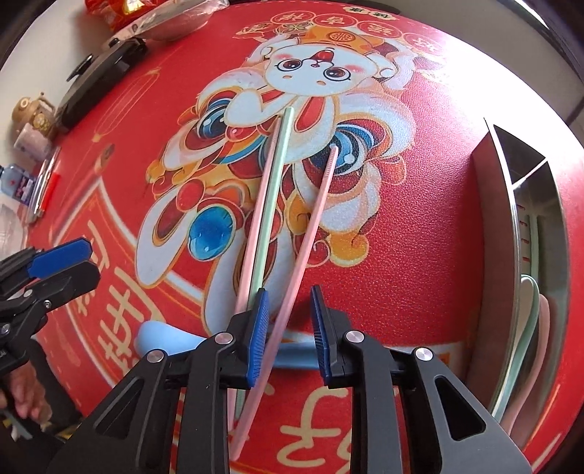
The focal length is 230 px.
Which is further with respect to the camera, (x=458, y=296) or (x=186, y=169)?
(x=186, y=169)

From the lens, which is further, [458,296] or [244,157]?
[244,157]

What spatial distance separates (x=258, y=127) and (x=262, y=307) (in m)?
0.14

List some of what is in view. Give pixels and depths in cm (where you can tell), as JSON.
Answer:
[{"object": "small bottle", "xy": [18, 182]}, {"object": "light blue spoon", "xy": [164, 339], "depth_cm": 11.8}, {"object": "metal utensil tray", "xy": [511, 219]}]

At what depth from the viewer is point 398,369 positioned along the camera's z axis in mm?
64

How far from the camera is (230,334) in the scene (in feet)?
0.26

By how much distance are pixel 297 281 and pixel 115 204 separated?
18.9 cm

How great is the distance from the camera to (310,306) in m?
0.12

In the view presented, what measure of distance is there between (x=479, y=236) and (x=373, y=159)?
0.10 m

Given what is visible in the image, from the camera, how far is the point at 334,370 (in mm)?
66

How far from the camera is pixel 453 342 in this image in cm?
10.7

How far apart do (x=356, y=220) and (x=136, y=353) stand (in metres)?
0.19

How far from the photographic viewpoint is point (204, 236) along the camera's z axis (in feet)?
0.48

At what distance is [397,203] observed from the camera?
13.5cm

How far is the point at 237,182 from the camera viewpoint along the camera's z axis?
15.4 centimetres

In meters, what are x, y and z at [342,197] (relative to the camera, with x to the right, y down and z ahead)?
(0.035, -0.029, 0.141)

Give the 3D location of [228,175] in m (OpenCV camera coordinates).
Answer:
(-0.044, -0.049, 0.157)

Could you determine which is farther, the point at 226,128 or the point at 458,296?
the point at 226,128
